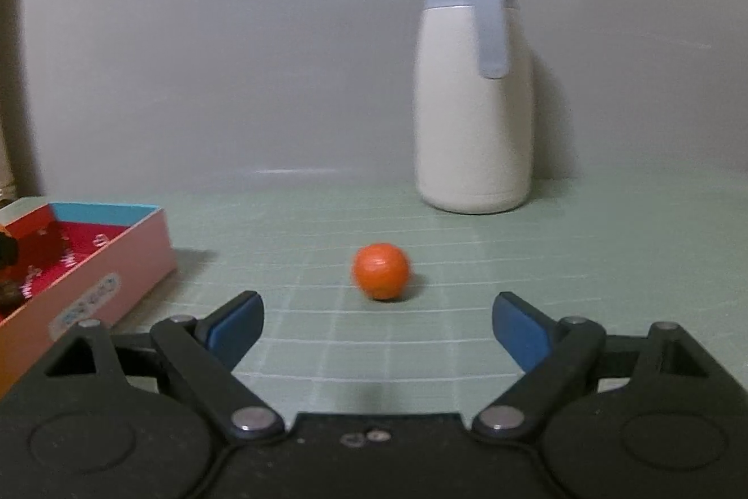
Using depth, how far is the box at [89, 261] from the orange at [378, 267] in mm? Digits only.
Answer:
206
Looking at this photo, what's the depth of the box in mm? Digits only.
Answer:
240
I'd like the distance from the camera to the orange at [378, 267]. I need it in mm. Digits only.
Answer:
288
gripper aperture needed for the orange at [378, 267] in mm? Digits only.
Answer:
41
